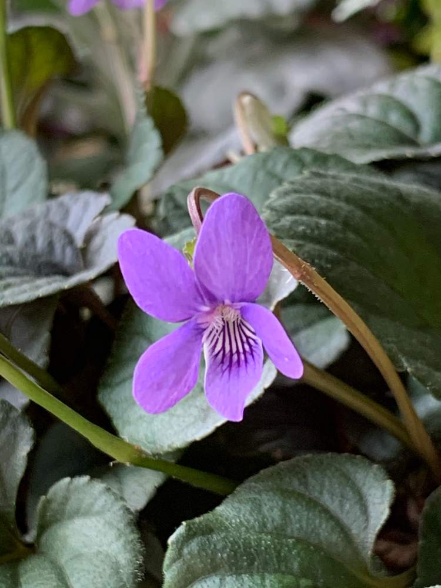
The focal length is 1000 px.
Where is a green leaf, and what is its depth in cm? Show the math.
Position in the image: (190, 407)
Endpoints: (124, 437), (276, 266)
Apparent size = √((276 - 124)² + (437 - 266)²) = 229 px
Real size ≈ 2.1 cm
Depth = focal length × real size / apparent size = 1000 × 2.1 / 229 = 9.2 cm
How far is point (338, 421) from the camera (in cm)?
10.7
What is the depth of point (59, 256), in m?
0.104
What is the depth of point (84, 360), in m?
0.112
